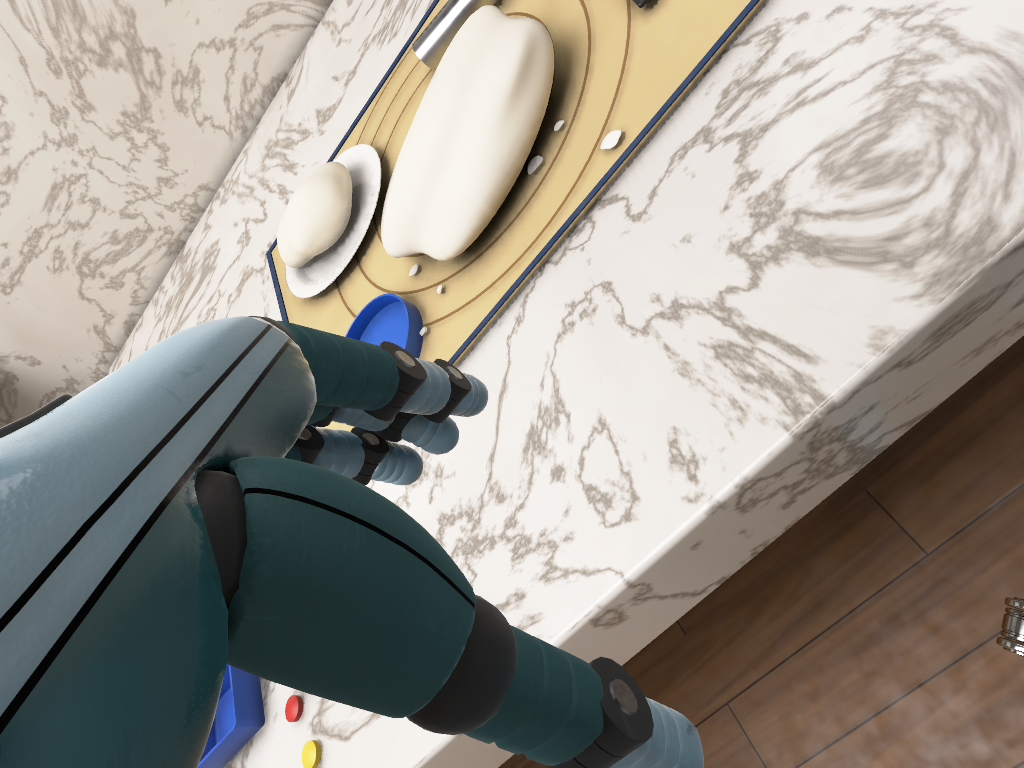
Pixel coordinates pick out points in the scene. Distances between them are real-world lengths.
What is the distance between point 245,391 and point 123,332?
7.371 ft

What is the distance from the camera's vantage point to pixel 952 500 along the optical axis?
3.575ft

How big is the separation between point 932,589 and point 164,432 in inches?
49.86

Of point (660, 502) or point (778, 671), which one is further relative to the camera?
point (778, 671)

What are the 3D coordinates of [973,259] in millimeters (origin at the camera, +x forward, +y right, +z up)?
(483, 333, 90)

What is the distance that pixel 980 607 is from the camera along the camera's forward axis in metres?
1.023

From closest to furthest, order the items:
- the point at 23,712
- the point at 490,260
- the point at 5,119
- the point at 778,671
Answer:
the point at 23,712 → the point at 490,260 → the point at 778,671 → the point at 5,119

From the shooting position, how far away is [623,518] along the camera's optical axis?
62.2 cm

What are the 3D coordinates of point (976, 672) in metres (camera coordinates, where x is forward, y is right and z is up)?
(1.003, 0.696, -0.432)

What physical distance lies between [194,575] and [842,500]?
131.4cm

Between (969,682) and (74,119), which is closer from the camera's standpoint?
(969,682)

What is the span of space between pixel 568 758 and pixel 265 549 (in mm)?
59

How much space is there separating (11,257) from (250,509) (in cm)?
215.9

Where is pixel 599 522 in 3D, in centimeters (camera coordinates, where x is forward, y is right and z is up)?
(63.9, 8.4, -13.2)

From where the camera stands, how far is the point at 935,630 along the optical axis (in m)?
1.053

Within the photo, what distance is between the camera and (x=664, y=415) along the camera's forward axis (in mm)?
625

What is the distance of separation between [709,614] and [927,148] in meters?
1.009

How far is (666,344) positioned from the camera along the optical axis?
64.7cm

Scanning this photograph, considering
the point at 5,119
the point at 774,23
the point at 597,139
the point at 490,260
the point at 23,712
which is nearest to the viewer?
the point at 23,712

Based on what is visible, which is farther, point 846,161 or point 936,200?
point 846,161

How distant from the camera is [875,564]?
1.138 m

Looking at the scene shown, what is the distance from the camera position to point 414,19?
1284 millimetres

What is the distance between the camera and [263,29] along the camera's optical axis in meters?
1.644
